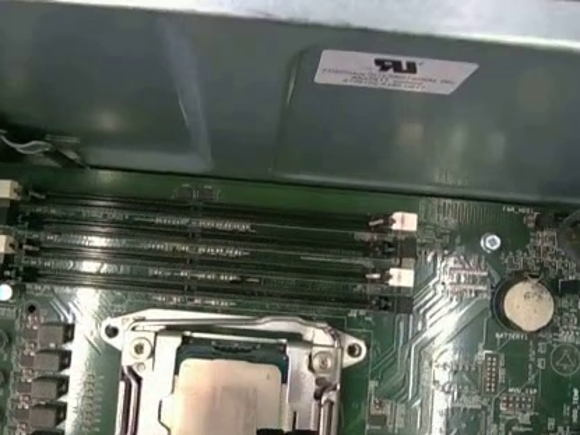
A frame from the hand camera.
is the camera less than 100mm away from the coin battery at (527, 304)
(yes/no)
no
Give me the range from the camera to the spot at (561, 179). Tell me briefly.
195mm.
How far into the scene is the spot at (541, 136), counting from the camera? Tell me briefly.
Looks like 151mm.
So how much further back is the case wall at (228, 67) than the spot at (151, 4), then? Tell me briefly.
by 46mm
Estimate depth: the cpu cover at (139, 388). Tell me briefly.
About 201mm from the camera.
